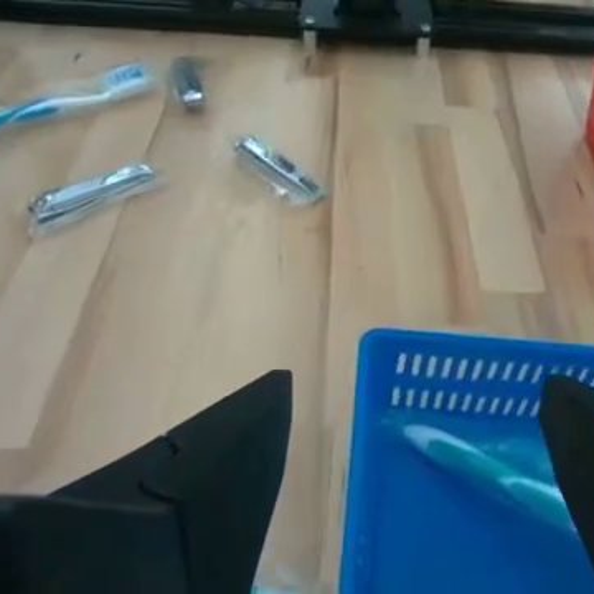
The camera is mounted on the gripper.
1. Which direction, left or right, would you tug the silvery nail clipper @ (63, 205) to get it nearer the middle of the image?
right
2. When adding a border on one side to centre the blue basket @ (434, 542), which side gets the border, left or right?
right
